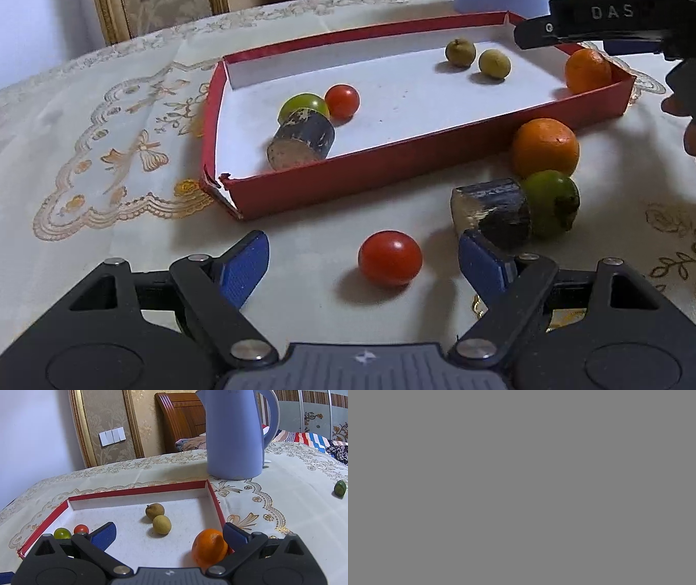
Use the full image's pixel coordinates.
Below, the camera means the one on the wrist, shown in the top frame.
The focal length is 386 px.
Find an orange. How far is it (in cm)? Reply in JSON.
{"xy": [544, 146], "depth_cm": 20.3}
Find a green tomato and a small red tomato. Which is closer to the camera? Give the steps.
Green tomato: at (304, 103), depth ≈ 25.5 cm
Small red tomato: at (342, 100), depth ≈ 28.3 cm
Depths: 25.5 < 28.3
Closer: green tomato
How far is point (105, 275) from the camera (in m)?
0.078
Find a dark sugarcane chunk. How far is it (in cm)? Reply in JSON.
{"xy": [492, 214], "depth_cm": 15.9}
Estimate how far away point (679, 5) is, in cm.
13.0
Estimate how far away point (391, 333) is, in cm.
14.4
